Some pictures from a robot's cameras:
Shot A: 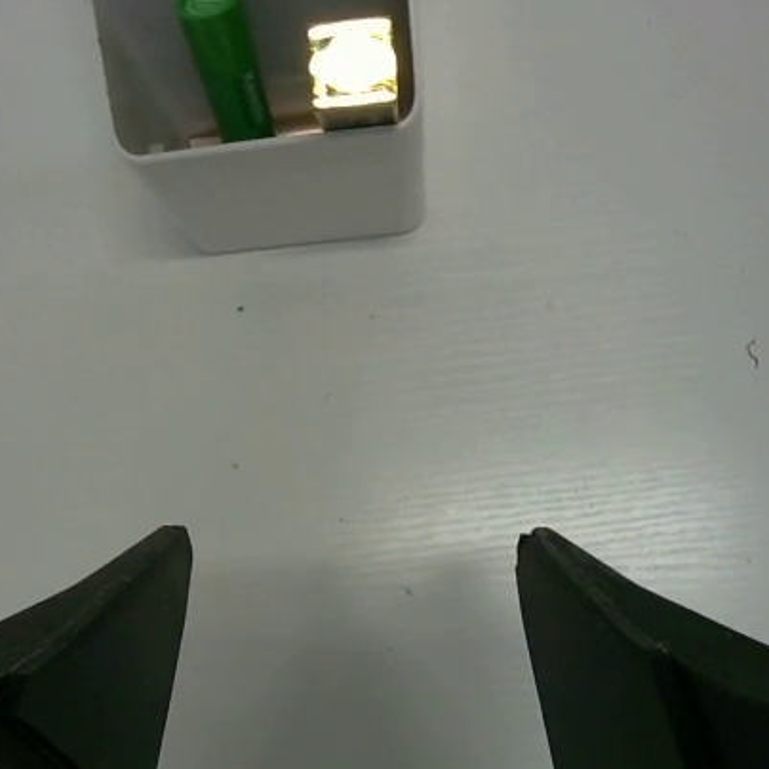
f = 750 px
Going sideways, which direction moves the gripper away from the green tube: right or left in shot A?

Right

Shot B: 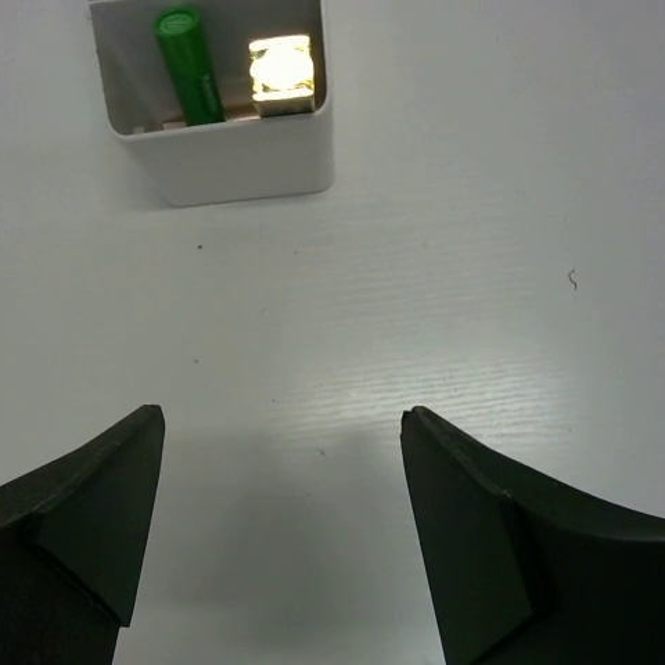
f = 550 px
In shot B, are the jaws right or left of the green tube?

Right

